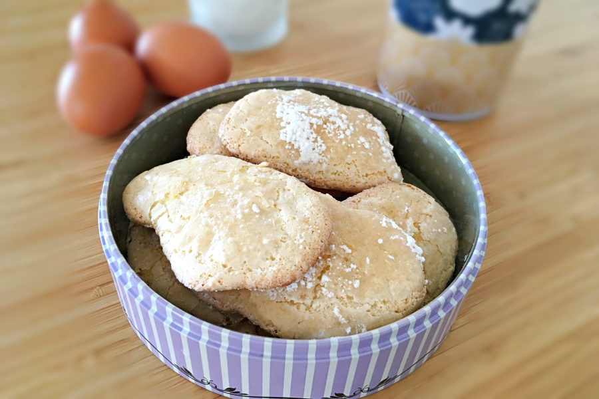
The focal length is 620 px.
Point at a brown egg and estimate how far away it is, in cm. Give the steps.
Position in the image: (182, 58)
Edge pixels: (136, 45), (230, 71)
Size in the image = √((230 − 136)² + (71 − 45)²) = 98 px
True size ≈ 6.4 cm
Distance from the camera = focal length × true size / size in the image = 620 × 6.4 / 98 = 40.5 cm
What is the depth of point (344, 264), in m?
0.258
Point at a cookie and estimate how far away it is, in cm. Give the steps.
Position in the image: (340, 283)
Edge pixels: (222, 309), (420, 251)
Size in the image = √((420 − 222)² + (309 − 251)²) = 206 px
True size ≈ 8.4 cm
Distance from the camera = focal length × true size / size in the image = 620 × 8.4 / 206 = 25.3 cm
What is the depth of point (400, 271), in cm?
26.0
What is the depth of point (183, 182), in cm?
27.6
